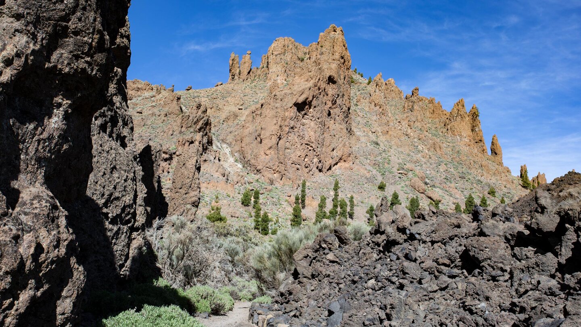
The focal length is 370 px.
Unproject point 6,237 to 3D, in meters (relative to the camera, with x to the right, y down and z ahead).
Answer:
(-2.30, 0.60, 3.02)

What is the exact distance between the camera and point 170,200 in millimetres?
22094

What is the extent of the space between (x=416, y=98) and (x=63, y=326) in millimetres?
72818

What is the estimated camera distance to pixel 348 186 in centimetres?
4062

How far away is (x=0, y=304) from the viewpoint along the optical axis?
295 cm

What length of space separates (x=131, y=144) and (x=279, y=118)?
101ft

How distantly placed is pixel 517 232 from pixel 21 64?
702 cm

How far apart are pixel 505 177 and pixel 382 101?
23268 millimetres

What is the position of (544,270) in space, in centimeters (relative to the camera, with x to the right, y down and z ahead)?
(359, 152, 530)

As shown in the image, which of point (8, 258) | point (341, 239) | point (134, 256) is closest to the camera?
point (8, 258)

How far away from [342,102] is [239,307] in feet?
116

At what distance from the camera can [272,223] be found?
3091 centimetres

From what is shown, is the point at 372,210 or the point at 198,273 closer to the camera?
the point at 198,273

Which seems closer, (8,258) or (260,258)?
(8,258)

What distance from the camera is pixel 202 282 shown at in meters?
13.1

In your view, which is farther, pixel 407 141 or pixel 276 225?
pixel 407 141

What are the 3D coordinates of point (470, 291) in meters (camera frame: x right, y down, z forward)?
(2.97, 2.11, 6.16)

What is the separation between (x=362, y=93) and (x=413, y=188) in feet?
81.2

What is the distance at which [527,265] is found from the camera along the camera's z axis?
5574 mm

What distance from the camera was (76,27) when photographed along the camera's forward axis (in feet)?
13.7

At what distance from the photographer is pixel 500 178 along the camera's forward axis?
194 feet

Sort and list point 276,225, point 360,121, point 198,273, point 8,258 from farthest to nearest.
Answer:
point 360,121 → point 276,225 → point 198,273 → point 8,258

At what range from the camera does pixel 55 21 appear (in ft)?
13.0
